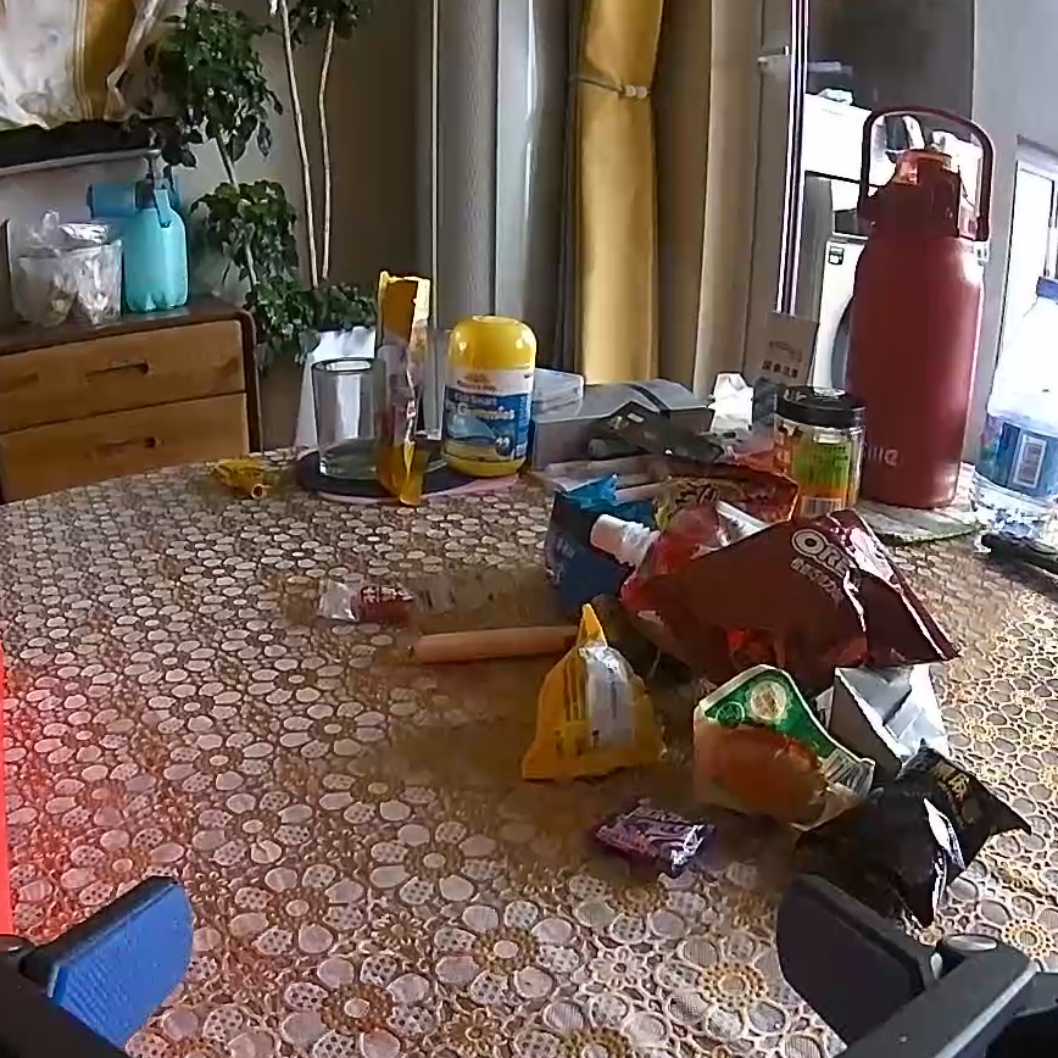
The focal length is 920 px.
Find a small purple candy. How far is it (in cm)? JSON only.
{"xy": [652, 837], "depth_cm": 28.8}
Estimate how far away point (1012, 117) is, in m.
1.758
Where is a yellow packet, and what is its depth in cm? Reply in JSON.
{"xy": [591, 710], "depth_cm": 32.5}
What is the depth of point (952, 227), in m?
0.514
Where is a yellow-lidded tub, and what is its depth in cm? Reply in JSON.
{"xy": [491, 399], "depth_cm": 59.6}
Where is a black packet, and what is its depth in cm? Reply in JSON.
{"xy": [912, 831], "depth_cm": 26.5}
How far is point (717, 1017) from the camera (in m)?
0.234
